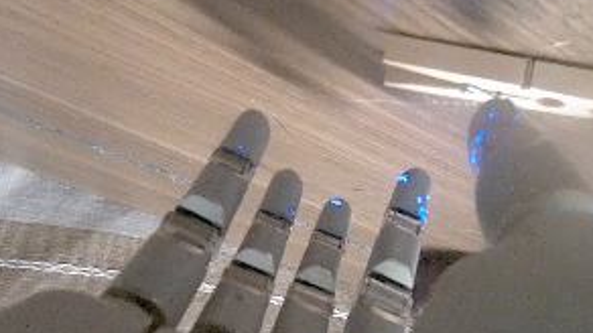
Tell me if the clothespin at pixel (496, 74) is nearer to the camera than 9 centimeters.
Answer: nope
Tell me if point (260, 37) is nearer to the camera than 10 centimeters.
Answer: nope
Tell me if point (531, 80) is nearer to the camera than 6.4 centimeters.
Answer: nope
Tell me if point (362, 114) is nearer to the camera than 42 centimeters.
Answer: yep
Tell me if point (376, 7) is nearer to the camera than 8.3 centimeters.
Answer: nope
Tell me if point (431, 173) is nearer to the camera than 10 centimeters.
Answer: nope
